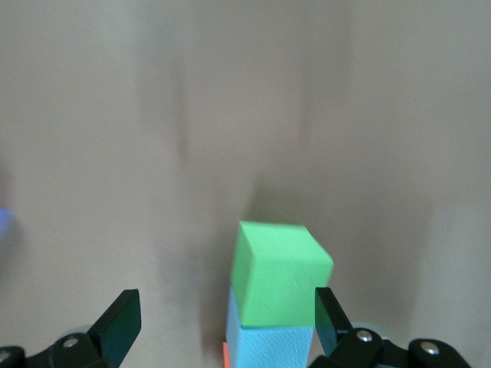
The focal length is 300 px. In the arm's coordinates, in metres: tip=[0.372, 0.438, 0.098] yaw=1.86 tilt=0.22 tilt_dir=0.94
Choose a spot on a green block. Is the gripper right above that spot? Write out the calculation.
Green block: pixel (280, 266)
Where the gripper would land: (218, 222)
Offset right in the picture ≈ 0.039 m
Offset up in the picture ≈ -0.009 m
Picture right, in the arm's axes = (cos(yaw), sin(yaw)) = (cos(1.86), sin(1.86)) = (-0.285, 0.958)
Picture up, in the arm's axes = (-sin(yaw), cos(yaw)) = (-0.958, -0.285)
Move = offset right × picture right + offset up × picture up = 0.039 × (-0.285, 0.958) + (-0.009) × (-0.958, -0.285) = (-0.002, 0.040) m
New position = tip + move = (0.372, 0.438) + (-0.002, 0.040) = (0.370, 0.478) m
Length of the move = √((-0.002)² + 0.040²) = 0.040 m
Lined up (within 0.02 m)? 0.040 ≥ 0.02, so no
